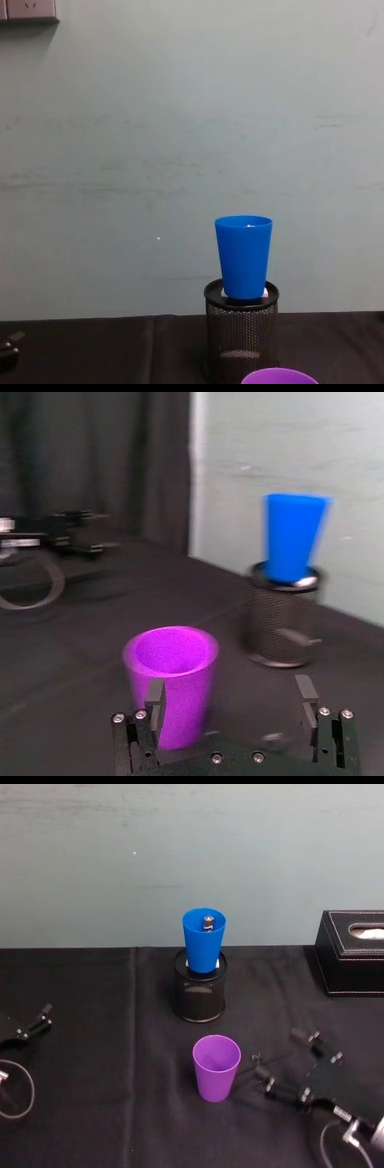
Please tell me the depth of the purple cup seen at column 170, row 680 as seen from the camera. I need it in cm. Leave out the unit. 21.0
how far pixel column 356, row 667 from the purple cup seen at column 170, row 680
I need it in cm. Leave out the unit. 24.4
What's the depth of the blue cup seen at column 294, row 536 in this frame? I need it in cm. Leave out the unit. 29.3
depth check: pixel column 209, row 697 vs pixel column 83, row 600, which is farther pixel column 83, row 600
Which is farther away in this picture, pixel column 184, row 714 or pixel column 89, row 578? pixel column 89, row 578
